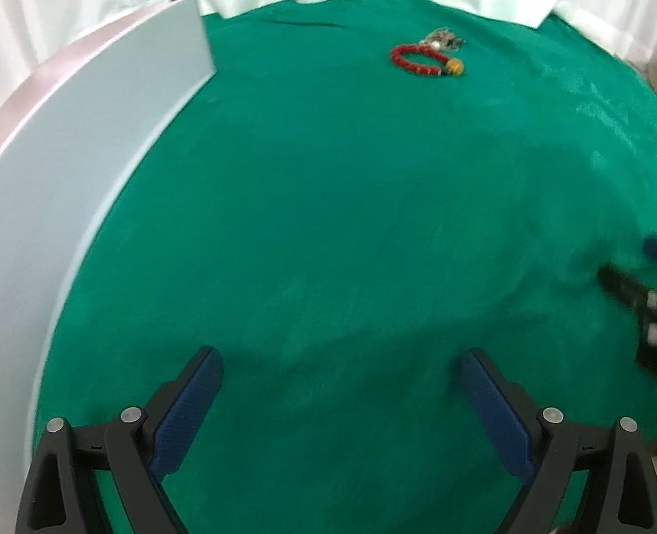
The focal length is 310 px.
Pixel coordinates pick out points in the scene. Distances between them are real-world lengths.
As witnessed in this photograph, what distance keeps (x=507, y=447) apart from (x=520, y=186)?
0.439ft

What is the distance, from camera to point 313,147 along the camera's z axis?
16.3cm

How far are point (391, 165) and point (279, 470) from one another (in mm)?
146

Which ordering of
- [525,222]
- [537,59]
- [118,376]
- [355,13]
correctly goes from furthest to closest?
[355,13], [537,59], [525,222], [118,376]

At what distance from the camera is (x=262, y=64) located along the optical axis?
0.232 m

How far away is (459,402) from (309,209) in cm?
10.1

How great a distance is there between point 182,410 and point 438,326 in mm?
89

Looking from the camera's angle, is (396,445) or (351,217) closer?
(396,445)

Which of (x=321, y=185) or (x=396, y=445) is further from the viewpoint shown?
(x=321, y=185)

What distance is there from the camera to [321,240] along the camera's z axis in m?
0.129

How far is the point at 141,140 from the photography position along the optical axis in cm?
18.7

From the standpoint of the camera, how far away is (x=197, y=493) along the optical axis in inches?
3.04

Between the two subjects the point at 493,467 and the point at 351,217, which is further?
the point at 351,217

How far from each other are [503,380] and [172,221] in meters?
0.157

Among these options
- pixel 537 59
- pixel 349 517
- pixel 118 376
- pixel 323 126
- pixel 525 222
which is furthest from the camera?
pixel 537 59

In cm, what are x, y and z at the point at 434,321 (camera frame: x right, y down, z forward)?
(3.8, 2.0, 10.5)

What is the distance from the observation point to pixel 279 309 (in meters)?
0.113

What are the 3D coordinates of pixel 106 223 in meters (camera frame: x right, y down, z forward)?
(-0.131, -0.026, 0.145)

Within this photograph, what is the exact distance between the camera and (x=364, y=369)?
0.321ft

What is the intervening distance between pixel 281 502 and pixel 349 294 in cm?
7.9

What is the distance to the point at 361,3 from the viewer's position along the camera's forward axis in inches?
13.72

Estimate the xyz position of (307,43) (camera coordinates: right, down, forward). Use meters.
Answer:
(-0.024, -0.231, 0.256)

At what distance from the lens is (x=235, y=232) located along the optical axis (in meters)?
0.134
